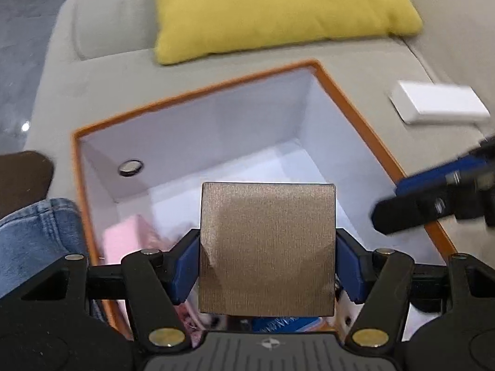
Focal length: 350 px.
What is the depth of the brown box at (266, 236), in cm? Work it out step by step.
True size ≈ 5.3 cm
Endpoints: (266, 317), (267, 183)
Apparent size = √((267 − 266)² + (317 − 183)²) = 134 px
Distance from the camera = focal length × true size ÷ apparent size = 350 × 5.3 ÷ 134 = 13.8 cm
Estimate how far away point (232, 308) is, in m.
0.13
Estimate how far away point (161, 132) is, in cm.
28.0
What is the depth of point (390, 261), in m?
0.10
